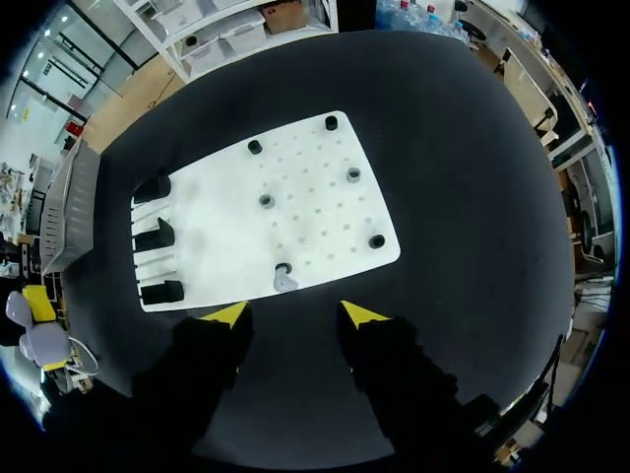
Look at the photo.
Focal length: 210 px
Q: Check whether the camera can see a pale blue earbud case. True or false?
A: False.
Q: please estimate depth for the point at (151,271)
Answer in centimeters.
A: The point at (151,271) lies at roughly 19.8 cm from the camera.
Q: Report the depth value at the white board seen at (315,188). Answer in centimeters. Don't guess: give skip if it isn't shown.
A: Looking through the camera, the white board seen at (315,188) is about 18.4 cm away.
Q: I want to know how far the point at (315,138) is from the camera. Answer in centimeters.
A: From where the picture was taken, the point at (315,138) is about 19.2 cm away.
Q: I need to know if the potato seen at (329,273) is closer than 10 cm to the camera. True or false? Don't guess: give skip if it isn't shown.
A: skip
